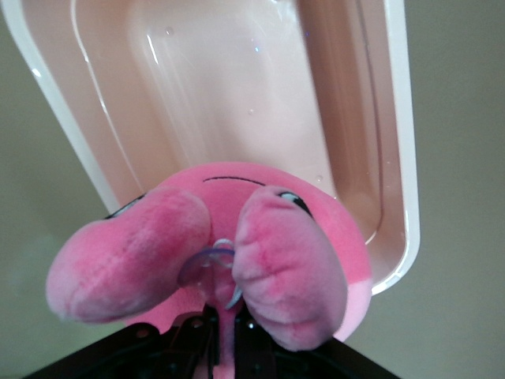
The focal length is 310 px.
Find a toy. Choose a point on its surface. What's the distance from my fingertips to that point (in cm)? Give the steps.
Where the fingertips would meet: at (234, 301), depth ≈ 16.4 cm
Toy: at (301, 275), depth ≈ 9.6 cm
Forward = object depth − fingertip depth = 9.6 − 16.4 = -6.8 cm
Right of the fingertips ≈ 2.5 cm
Down from the fingertips ≈ -3.3 cm
Straight-line distance = √(forward² + right² + down²) = √((-6.8)² + 2.5² + (-3.3)²) = 8.0 cm
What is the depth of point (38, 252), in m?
0.439
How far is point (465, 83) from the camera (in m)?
0.333
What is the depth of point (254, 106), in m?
0.344
